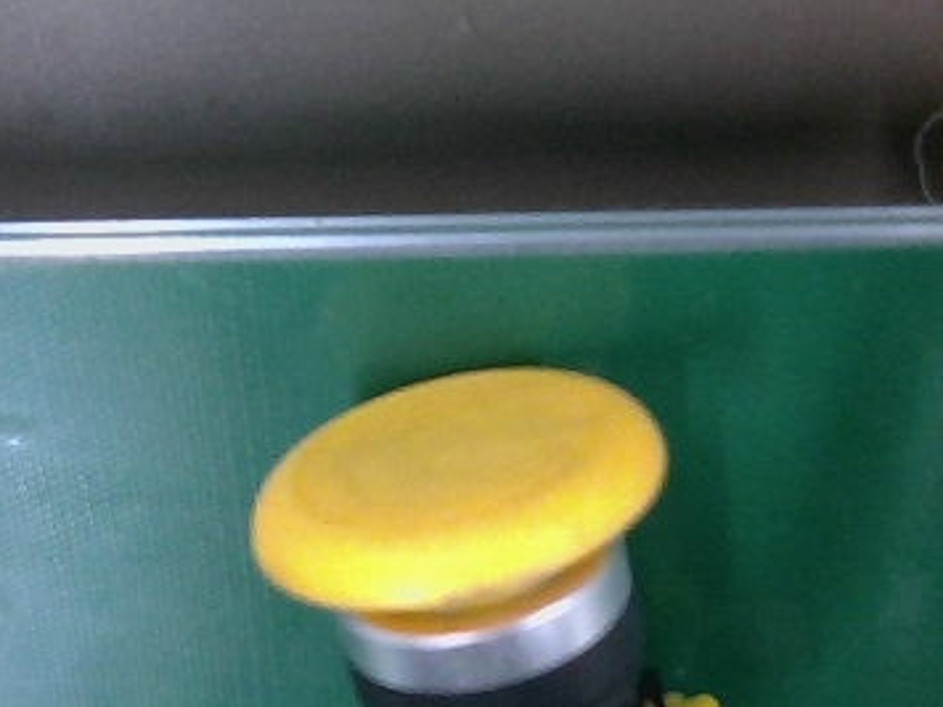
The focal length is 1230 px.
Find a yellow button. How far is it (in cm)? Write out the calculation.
Pixel: (451, 493)
Endpoints: (256, 544), (662, 443)
Size in the image = sqrt((662 - 256)^2 + (544 - 443)^2) = 418 px
Physical size ≈ 4.1 cm
Distance = focal length * physical size / size in the image = 1230 * 4.1 / 418 = 12.1 cm
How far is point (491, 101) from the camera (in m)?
0.19
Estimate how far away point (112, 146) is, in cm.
19.5
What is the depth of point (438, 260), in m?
0.13
